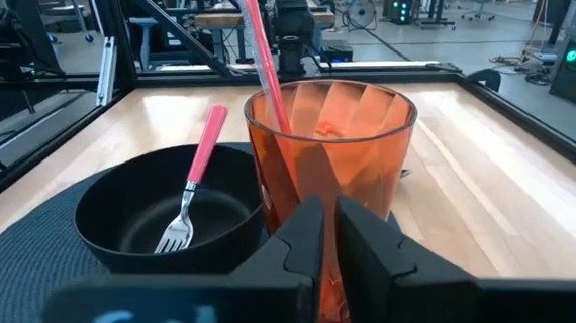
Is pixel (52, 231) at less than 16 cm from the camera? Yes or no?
no

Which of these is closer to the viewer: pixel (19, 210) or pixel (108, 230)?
pixel (108, 230)

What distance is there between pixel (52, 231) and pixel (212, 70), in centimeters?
55.7 cm

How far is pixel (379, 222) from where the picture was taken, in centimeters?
8.2 cm

